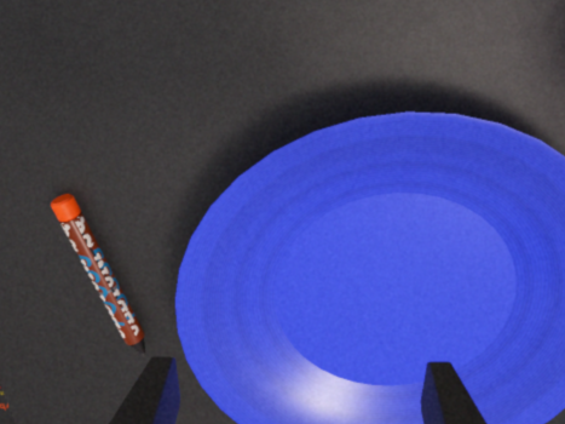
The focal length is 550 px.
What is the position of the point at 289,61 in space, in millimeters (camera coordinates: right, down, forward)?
(3, -63, 225)

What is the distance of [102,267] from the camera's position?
272 mm

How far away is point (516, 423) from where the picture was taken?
29.6 cm

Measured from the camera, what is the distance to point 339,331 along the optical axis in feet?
0.955

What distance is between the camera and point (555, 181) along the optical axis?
0.225 metres

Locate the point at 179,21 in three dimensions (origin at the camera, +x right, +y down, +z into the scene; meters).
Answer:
(-0.041, -0.077, 0.219)

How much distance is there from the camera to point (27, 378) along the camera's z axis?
1.061 ft

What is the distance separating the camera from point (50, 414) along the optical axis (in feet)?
1.108

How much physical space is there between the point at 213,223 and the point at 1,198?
106 millimetres

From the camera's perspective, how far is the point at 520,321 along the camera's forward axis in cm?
28.0

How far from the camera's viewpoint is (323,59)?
0.224 meters
